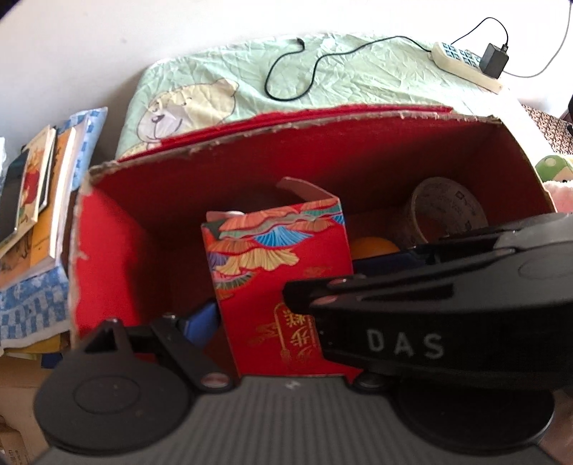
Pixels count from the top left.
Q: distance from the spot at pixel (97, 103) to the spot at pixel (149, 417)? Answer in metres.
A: 0.621
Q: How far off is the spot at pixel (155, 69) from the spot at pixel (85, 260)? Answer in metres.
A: 0.443
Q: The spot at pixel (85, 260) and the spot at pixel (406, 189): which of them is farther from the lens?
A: spot at pixel (406, 189)
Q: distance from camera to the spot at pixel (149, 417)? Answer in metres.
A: 0.042
